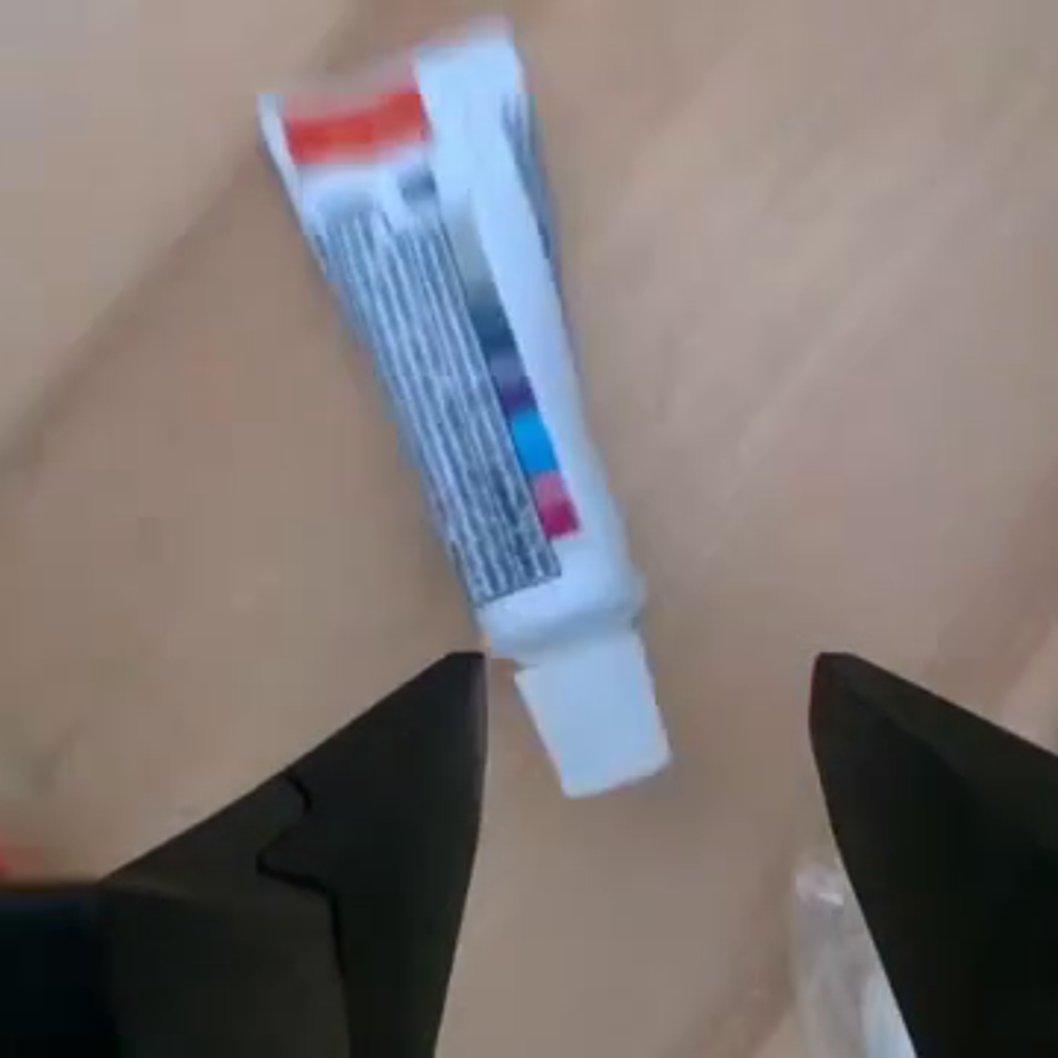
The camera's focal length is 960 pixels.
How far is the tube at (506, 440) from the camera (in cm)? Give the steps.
Physical span ≈ 10.5 cm
Edges: (381, 68), (623, 784)
Span in pixels = sqrt((623 - 381)^2 + (784 - 68)^2) = 756 px
Distance from the camera = focal length * physical span / span in pixels = 960 * 10.5 / 756 = 13.3 cm
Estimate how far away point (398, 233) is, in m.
0.13
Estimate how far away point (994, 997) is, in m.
0.07
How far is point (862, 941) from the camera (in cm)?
14.3
